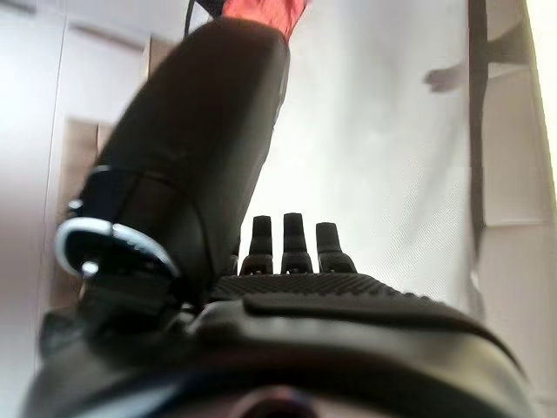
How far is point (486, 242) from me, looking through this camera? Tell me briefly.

Point (486, 242) appears at a camera distance of 354 millimetres.

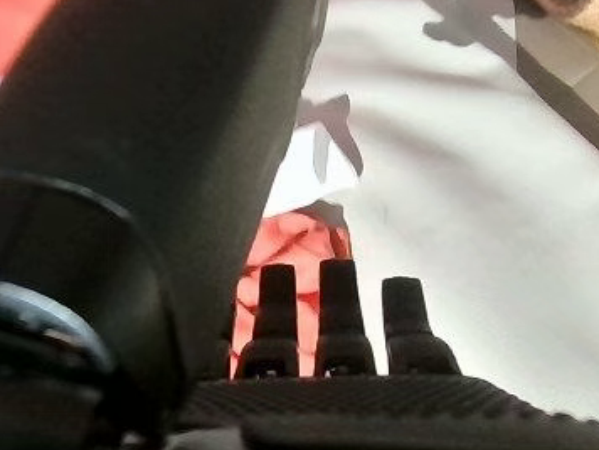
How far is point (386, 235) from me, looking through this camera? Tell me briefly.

Point (386, 235) appears at a camera distance of 411 millimetres.

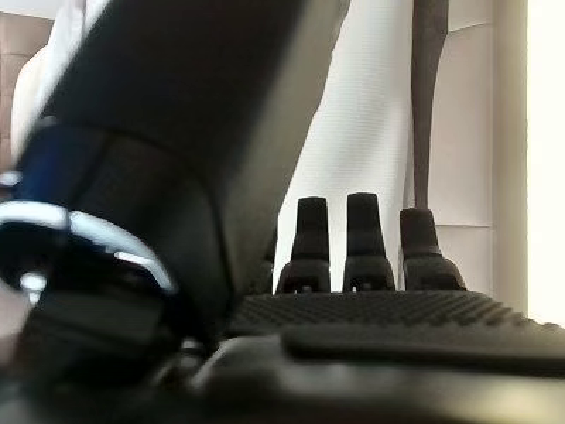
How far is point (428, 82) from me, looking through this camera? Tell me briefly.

Point (428, 82) appears at a camera distance of 465 millimetres.

